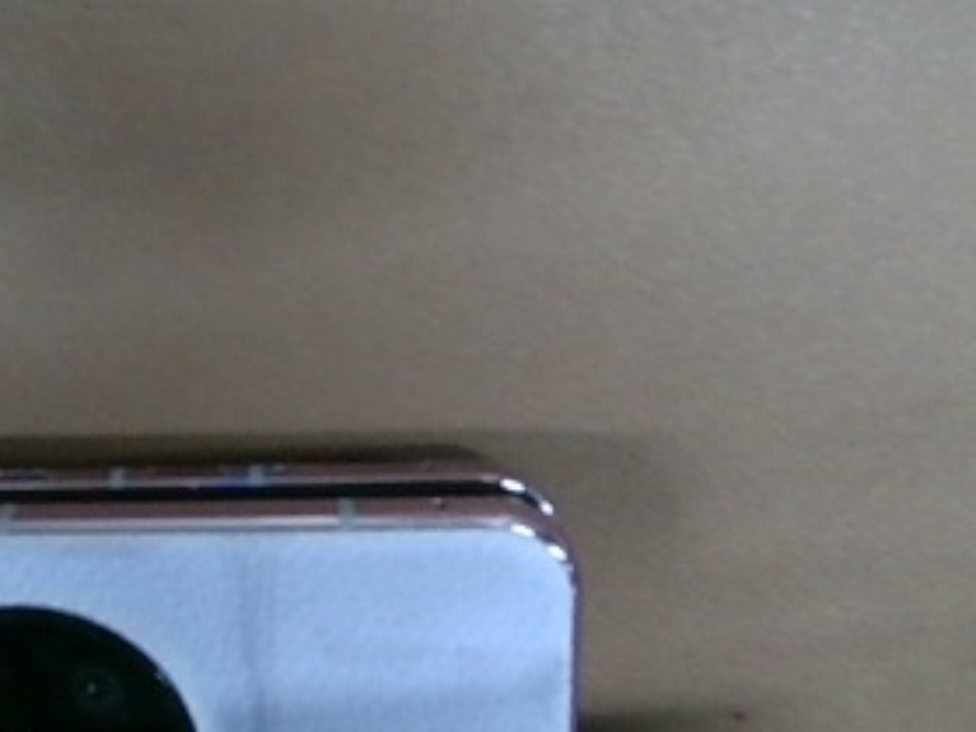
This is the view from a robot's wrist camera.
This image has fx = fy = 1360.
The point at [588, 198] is 0.000 m above the table.
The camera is 0.135 m above the table.
